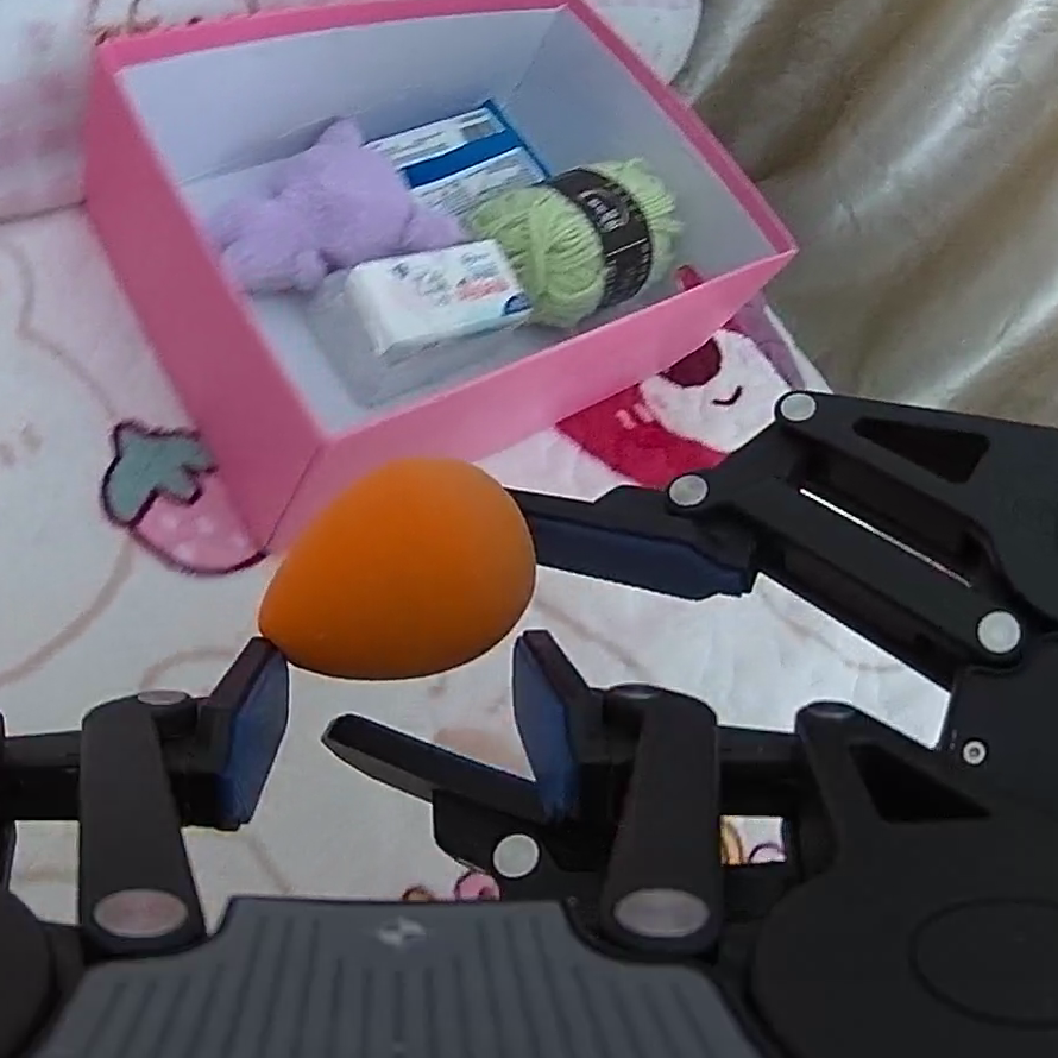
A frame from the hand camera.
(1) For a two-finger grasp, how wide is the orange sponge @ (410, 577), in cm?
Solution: 4.5 cm
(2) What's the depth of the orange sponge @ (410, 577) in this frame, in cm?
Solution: 14.5 cm
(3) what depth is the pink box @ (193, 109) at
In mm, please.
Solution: 397 mm
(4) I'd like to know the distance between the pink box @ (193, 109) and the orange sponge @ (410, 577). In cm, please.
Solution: 32.7 cm
